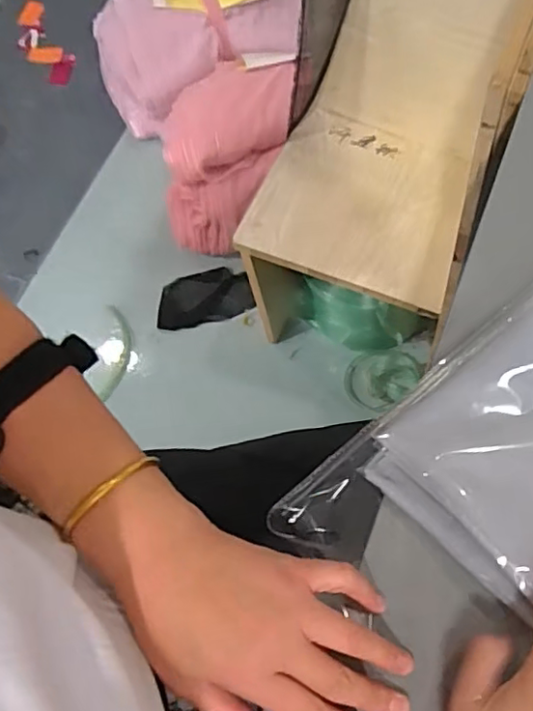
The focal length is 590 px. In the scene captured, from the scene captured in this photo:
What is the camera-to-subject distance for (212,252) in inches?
51.17

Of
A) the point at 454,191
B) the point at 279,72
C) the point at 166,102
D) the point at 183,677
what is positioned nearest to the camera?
the point at 183,677

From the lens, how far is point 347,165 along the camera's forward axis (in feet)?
3.391

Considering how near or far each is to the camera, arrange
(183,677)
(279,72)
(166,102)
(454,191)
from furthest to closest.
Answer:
(166,102), (279,72), (454,191), (183,677)

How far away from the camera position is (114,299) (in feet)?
4.379

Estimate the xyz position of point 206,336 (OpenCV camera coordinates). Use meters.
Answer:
(-0.108, -0.025, 1.293)

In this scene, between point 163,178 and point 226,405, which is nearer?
point 226,405

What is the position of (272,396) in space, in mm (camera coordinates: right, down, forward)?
(26, 97, 1261)

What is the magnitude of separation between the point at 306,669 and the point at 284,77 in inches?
45.59

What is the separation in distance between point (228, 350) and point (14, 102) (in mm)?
832

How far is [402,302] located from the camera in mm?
889

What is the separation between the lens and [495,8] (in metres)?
0.812

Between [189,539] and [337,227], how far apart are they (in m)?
0.727

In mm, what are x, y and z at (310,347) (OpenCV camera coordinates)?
(103, -6, 1235)

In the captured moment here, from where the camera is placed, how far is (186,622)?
0.319 m

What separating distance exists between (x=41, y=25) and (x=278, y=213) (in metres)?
1.078

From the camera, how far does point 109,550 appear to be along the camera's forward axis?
0.330 m

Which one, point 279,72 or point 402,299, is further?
point 279,72

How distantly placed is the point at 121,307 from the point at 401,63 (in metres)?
0.716

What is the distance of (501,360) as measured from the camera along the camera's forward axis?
0.388 m

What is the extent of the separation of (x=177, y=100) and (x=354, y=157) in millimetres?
487

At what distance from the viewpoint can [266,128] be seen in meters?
1.234

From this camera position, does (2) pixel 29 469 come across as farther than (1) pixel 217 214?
No
